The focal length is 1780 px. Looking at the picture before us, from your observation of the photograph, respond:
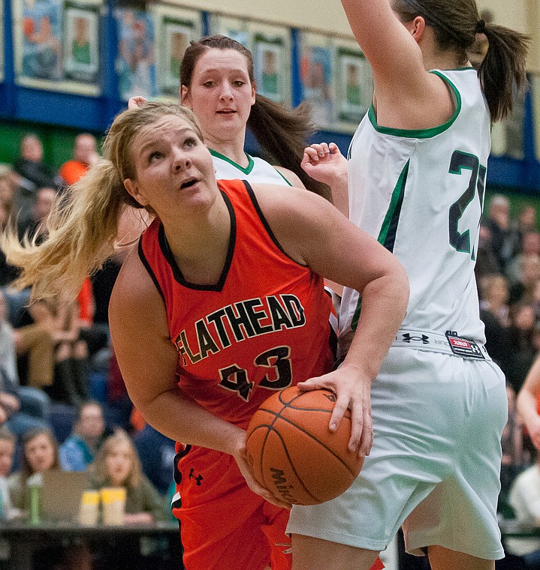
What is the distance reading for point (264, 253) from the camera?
4.84m

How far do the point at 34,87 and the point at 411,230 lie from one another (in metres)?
15.8

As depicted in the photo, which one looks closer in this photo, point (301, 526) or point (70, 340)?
point (301, 526)

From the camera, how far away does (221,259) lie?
4837 mm

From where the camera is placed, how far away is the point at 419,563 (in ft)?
37.6

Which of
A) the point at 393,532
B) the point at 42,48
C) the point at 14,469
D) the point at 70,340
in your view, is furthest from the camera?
the point at 42,48

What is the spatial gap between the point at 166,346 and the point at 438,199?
2.85 ft

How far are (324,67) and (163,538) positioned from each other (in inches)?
505

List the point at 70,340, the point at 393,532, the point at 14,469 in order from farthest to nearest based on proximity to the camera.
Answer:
1. the point at 70,340
2. the point at 14,469
3. the point at 393,532

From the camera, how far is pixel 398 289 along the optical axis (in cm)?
462

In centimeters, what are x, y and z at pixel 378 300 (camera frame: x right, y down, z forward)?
(28, 4, 462)

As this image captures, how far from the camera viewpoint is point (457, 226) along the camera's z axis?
4937mm

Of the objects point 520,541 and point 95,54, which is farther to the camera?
point 95,54

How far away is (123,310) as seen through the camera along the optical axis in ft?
16.1

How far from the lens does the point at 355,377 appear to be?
4.50m

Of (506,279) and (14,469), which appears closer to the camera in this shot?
(14,469)

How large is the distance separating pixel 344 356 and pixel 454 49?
94 cm

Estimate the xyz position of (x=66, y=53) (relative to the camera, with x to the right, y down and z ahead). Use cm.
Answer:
(-231, -263, 2017)

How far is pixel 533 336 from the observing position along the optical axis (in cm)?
1962

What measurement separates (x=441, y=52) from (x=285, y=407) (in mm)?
1270

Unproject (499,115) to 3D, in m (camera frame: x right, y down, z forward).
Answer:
(0.69, -0.51, 5.36)

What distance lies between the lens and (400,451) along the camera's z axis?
15.2ft

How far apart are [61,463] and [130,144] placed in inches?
322
